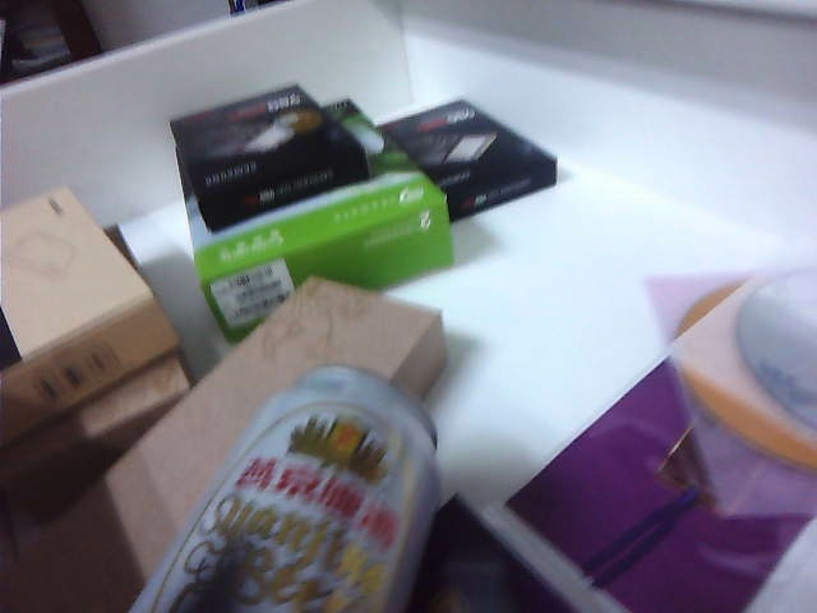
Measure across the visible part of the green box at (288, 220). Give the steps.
Actual span ≈ 13.5 cm
Edges: (194, 254), (421, 174)
Span in the image = sqrt((421 - 194)^2 + (254 - 174)^2) = 241 px
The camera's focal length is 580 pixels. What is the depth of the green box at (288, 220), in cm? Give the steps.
Distance = focal length * actual span / span in the image = 580 * 13.5 / 241 = 32.5 cm
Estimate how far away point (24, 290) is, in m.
0.27
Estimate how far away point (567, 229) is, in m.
0.36
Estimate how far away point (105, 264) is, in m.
0.28
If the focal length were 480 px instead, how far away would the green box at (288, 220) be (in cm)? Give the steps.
Distance = focal length * actual span / span in the image = 480 * 13.5 / 241 = 26.9 cm
